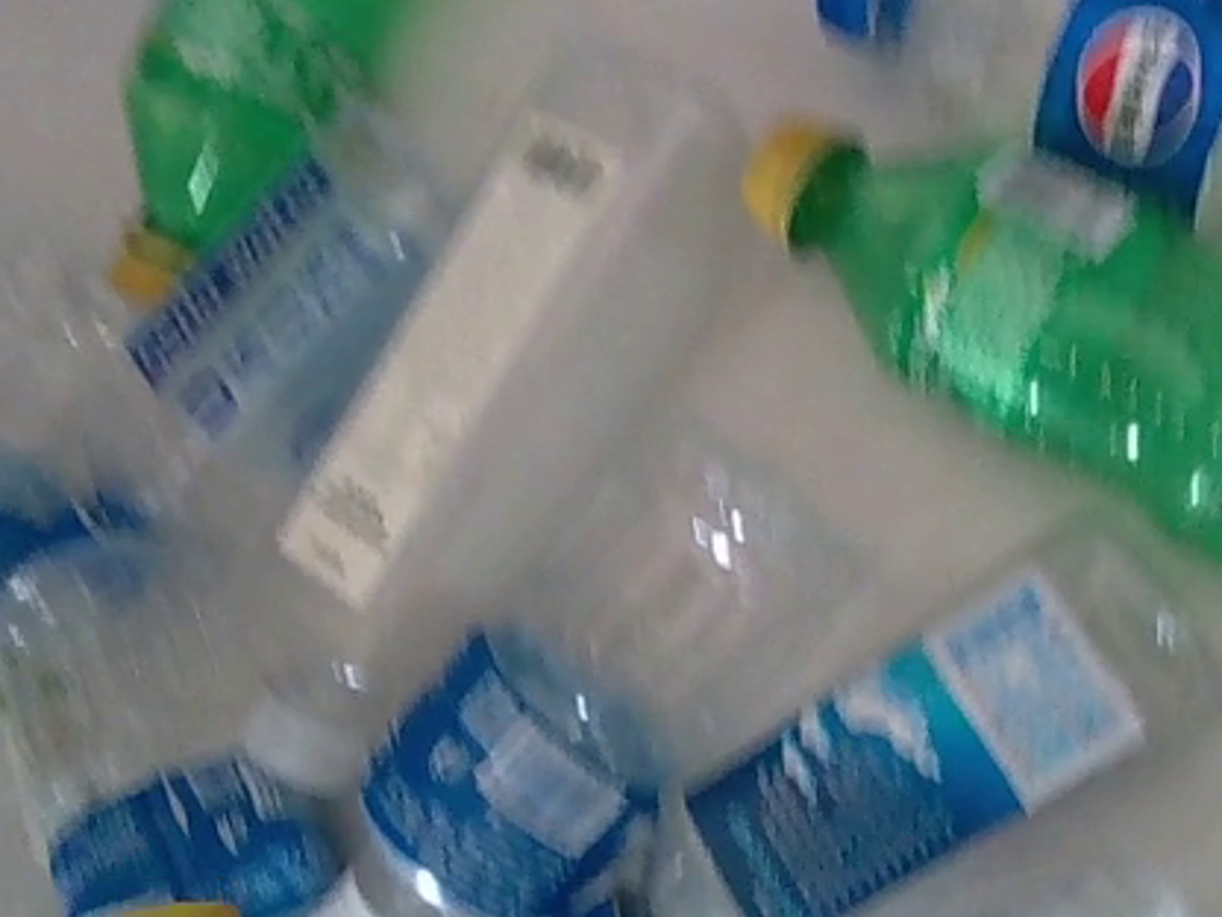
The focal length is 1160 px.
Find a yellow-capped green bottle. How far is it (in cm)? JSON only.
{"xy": [1026, 289], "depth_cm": 23.7}
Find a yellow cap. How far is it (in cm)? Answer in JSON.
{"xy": [797, 142], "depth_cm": 27.8}
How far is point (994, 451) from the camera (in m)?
0.295
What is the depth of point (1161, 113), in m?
0.244
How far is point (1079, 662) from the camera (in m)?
0.231
